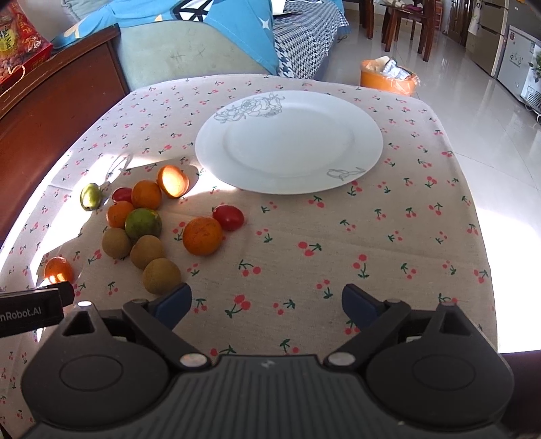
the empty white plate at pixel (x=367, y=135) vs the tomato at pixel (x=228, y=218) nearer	the tomato
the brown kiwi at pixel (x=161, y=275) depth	167 millimeters
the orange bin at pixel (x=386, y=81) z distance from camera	592 millimeters
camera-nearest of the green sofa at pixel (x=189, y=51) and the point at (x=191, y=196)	the point at (x=191, y=196)
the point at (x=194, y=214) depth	223 millimeters
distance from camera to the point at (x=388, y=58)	659 millimeters
